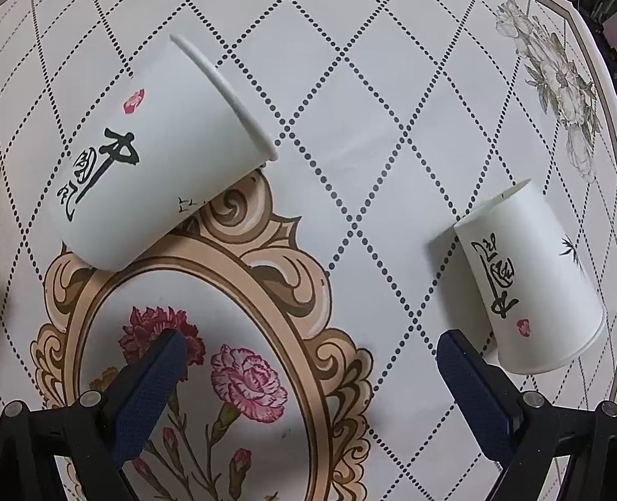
Can you tell how far the surface at 349,422 is from the camera in meters?
Roughly 0.162 metres.
nearer the camera? the surface at 100,285 or the surface at 206,154
The surface at 206,154.
dist the surface at 64,362 to the surface at 349,422 in meters?
Roughly 0.177 metres.
Of the surface at 483,77 and the surface at 82,103, which one is farther from the camera?
The surface at 483,77.
Please report the distance between the lens and the surface at 64,362. Report lengths in meters.
Roughly 0.141 metres.
Guess how far the surface at 358,318 is from the lens. Report lengths in meters.
Roughly 0.164 metres.
I'd like to know the distance between the surface at 358,318 and the surface at 483,77. Report lengths in meters.
Roughly 0.193 metres.
